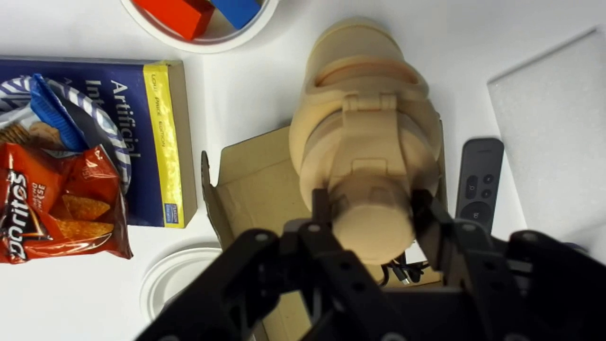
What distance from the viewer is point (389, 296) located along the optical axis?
93mm

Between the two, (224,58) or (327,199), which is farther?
(224,58)

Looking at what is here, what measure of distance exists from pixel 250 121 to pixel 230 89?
0.041 meters

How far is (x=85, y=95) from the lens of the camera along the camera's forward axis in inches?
13.76

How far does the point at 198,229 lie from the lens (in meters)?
0.460

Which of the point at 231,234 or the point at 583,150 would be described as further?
the point at 583,150

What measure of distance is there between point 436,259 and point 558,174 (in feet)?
1.208

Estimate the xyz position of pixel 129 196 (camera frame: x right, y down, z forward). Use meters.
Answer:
(-0.198, 0.028, 0.391)

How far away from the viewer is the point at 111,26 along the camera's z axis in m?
0.364

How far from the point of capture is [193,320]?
83mm

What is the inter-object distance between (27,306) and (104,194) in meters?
0.357

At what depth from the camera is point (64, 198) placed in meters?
0.308

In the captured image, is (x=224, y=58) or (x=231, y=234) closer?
(x=231, y=234)

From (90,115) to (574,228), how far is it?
56.6 cm

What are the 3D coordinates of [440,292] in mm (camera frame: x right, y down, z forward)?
(37, 33, 95)

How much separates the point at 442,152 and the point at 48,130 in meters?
0.395

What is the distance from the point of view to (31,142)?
0.314 metres

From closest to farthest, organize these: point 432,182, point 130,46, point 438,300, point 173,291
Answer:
point 438,300 < point 432,182 < point 130,46 < point 173,291

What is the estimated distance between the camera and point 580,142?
0.394m

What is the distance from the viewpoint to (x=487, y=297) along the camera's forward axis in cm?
8.4

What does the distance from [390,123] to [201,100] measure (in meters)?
0.286

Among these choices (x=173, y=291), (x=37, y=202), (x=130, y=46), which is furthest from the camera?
(x=173, y=291)

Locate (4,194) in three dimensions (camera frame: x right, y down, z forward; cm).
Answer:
(-26.5, 2.0, 30.6)
